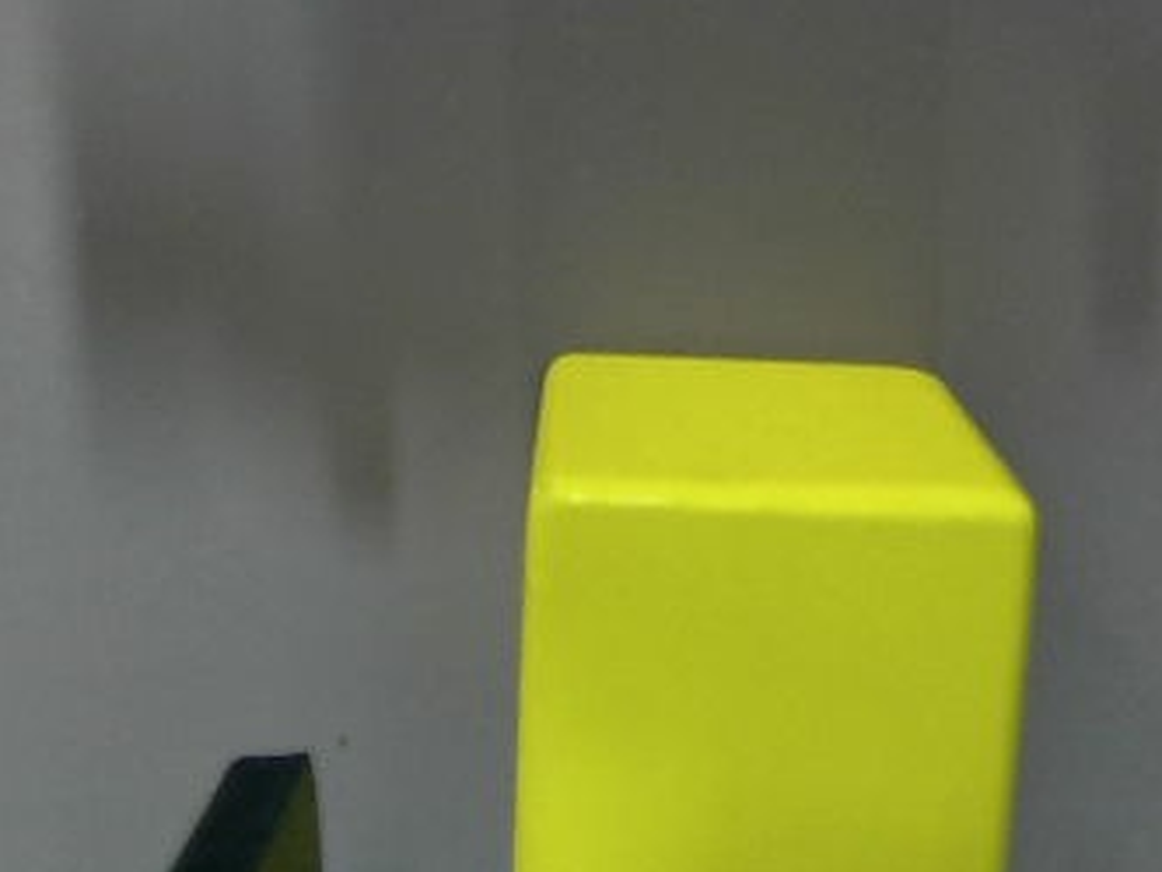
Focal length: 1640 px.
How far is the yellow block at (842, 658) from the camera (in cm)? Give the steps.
Actual size ≈ 5.0 cm
Edges: (523, 645), (1019, 666)
Size in the image = sqrt((1019 - 523)^2 + (666 - 645)^2) = 496 px
Distance from the camera = focal length * actual size / size in the image = 1640 * 5.0 / 496 = 16.5 cm
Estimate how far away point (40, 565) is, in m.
0.210
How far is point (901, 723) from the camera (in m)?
0.164
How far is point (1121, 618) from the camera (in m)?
0.216
